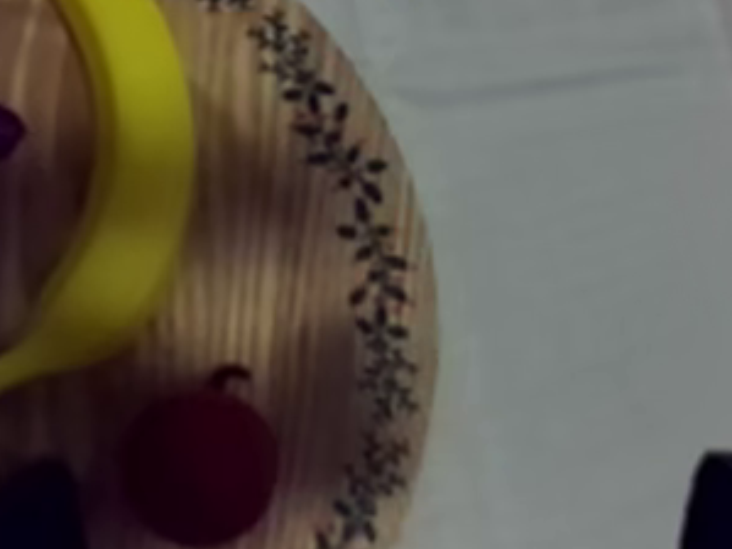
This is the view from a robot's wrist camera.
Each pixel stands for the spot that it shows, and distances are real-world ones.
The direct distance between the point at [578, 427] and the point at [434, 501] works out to 7.0 centimeters.
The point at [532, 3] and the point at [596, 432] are 17.8 centimeters apart.
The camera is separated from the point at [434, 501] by 33.7 centimeters.
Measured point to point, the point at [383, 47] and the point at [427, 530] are 17.8 centimeters apart.
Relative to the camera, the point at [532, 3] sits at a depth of 38.2 centimeters.
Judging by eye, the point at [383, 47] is 35.0 centimeters from the camera.
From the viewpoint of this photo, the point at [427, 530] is 33.5 centimeters away.
